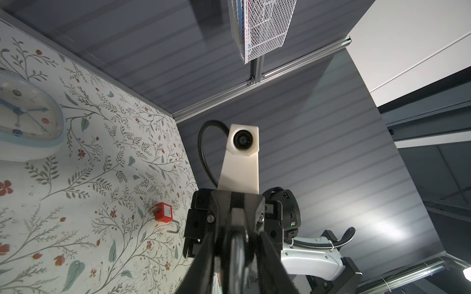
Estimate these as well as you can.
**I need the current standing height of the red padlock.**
The red padlock stands 0.9 inches high.

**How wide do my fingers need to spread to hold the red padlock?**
Width-wise, the red padlock comes in at 1.9 inches.

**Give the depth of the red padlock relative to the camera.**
The red padlock has a depth from the camera of 16.2 inches.

